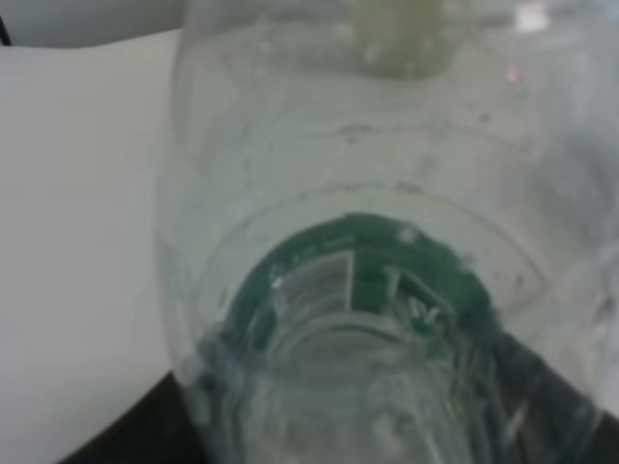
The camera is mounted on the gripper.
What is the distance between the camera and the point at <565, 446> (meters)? It's roughly 0.078 meters from the lens.
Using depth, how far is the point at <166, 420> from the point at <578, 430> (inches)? That's roughly 2.3 inches.
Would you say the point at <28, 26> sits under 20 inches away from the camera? Yep.
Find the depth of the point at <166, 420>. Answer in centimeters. I'd estimate 8.8 centimeters.
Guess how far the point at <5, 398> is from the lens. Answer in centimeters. Maybe 13.5 centimeters.
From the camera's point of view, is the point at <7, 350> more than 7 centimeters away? Yep.
